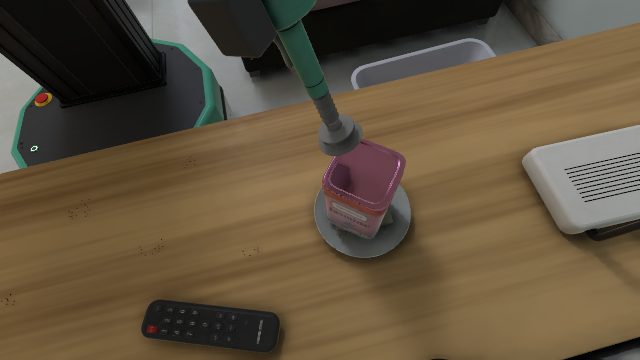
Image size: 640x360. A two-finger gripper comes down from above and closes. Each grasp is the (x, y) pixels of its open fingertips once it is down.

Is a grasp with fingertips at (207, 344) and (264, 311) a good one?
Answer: No

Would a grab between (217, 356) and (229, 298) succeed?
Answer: Yes

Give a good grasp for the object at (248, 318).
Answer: [[205, 355], [219, 296]]

